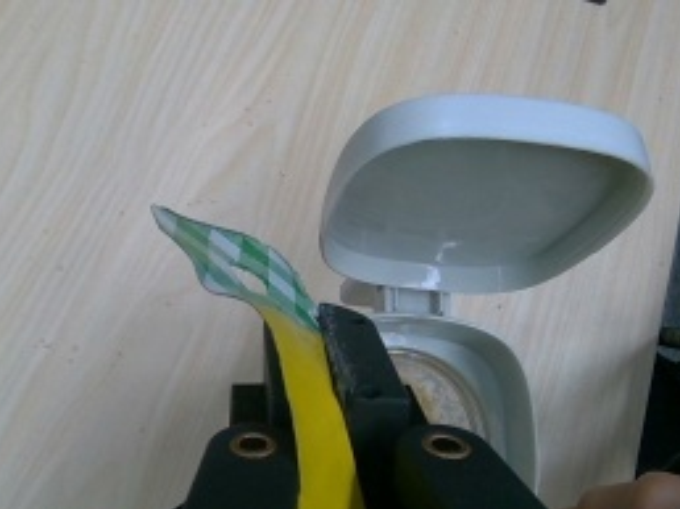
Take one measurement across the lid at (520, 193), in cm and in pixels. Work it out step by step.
True size ~ 7.2 cm
Endpoints: (328, 193), (649, 193)
Size in pixels = 649 - 328 = 321 px
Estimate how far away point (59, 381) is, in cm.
27.4
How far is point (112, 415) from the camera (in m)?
0.271
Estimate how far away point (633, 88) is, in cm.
34.9
